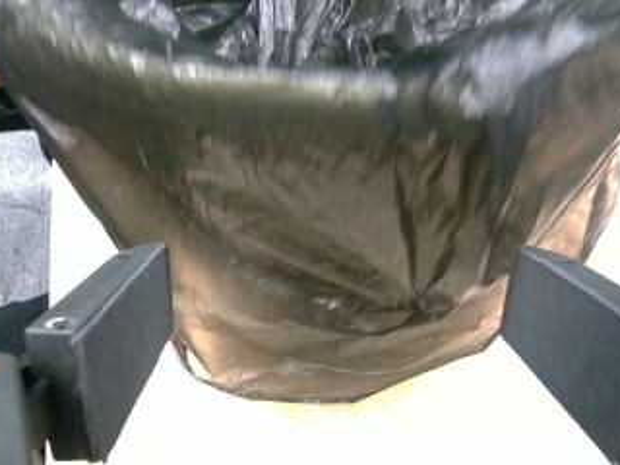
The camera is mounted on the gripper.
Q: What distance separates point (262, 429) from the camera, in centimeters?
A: About 22.5 cm.
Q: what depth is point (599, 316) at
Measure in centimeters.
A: About 7.3 cm.
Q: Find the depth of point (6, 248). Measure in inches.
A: About 43.3 in.
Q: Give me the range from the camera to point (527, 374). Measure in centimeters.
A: About 24.8 cm.
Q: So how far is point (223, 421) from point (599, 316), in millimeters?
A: About 202 mm.
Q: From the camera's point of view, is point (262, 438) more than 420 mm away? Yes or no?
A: No.
